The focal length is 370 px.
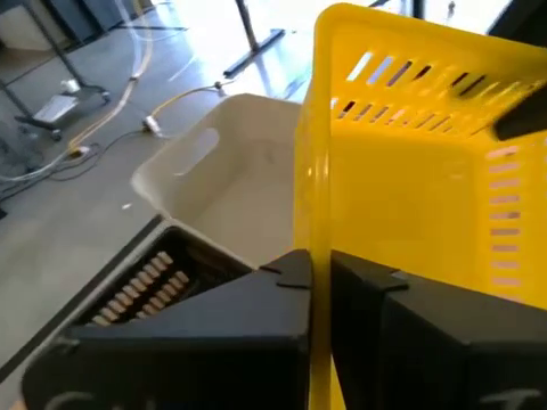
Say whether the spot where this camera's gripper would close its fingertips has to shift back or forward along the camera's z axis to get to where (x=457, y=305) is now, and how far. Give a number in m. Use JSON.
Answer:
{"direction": "back", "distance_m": 0.057}

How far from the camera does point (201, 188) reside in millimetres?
351

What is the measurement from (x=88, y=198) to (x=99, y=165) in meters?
0.296

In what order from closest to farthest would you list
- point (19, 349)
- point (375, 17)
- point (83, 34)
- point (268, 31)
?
point (375, 17), point (19, 349), point (268, 31), point (83, 34)

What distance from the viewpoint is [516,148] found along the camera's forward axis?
0.167 m

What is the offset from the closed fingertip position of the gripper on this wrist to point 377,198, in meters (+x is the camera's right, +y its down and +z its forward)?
(0.036, -0.023, 0.061)

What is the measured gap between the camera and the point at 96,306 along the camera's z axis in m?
0.259

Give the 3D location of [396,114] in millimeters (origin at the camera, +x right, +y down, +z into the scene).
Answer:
(54, -40, 161)

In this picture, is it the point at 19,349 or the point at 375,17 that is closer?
the point at 375,17

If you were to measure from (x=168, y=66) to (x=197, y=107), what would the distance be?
881 millimetres

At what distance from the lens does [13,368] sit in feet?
4.400

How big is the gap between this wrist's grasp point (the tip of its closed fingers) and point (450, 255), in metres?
0.097

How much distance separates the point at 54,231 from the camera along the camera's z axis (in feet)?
6.134

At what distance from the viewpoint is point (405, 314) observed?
0.052 meters

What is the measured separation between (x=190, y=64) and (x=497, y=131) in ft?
10.235

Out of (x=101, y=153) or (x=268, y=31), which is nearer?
(x=101, y=153)

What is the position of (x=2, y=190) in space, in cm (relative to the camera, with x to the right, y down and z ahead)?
(-164.0, -8.7, 224.9)

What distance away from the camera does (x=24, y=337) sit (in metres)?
1.434

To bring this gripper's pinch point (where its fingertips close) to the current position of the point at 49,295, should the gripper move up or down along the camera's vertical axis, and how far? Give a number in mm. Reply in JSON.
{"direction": "down", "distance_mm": 362}

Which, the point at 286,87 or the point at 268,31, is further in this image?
the point at 268,31

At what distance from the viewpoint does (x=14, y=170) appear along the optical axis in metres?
2.368

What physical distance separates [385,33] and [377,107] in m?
0.041

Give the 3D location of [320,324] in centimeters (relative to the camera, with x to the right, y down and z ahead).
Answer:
(1.2, 2.9, 9.0)

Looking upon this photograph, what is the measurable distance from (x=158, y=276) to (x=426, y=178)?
0.654ft

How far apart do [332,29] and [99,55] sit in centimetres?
425.8

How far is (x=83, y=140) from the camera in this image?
2494mm

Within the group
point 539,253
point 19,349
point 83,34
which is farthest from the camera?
point 83,34
